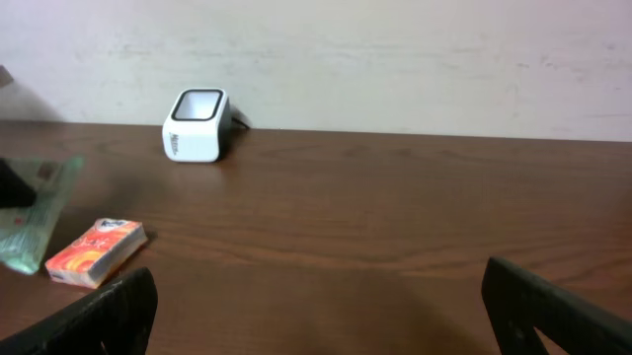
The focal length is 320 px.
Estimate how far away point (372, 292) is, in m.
0.291
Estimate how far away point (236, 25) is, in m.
0.535
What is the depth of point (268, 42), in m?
0.544
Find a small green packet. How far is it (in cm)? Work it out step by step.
Pixel: (27, 222)
Opposite edges: (33, 273), (44, 160)
Apparent span = sqrt((44 - 33)^2 + (273 - 160)^2) = 114 px
Actual span ≈ 11.8 cm
Distance = focal length * actual span / apparent span = 320 * 11.8 / 114 = 33.1 cm
